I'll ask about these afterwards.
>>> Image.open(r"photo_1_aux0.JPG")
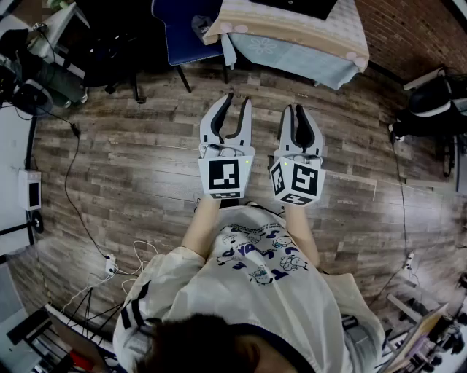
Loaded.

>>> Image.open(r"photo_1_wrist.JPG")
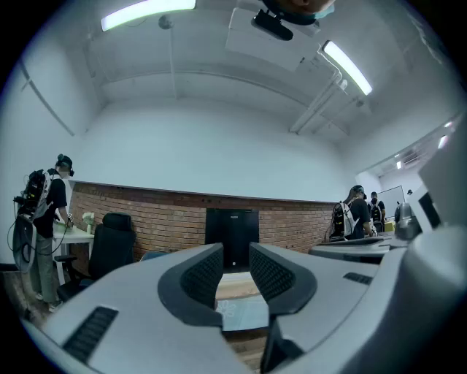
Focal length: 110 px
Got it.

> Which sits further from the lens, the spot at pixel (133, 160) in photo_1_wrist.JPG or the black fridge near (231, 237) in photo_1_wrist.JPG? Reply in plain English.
The spot at pixel (133, 160) in photo_1_wrist.JPG sits farther back.
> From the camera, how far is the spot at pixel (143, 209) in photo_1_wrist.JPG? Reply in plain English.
I'd say 42.0 in.
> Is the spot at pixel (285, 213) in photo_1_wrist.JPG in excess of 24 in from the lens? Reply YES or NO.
YES
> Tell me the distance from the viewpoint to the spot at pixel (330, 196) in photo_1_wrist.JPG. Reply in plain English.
Around 65.4 in.
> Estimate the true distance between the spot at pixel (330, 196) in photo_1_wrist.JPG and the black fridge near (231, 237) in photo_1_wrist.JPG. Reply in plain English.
78.4 in
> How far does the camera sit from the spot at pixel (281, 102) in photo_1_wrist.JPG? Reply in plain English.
64.6 in.
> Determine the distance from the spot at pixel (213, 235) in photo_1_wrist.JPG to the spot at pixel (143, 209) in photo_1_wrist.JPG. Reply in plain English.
It's about 37.9 in.
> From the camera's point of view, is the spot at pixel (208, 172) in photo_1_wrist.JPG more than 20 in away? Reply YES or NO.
YES
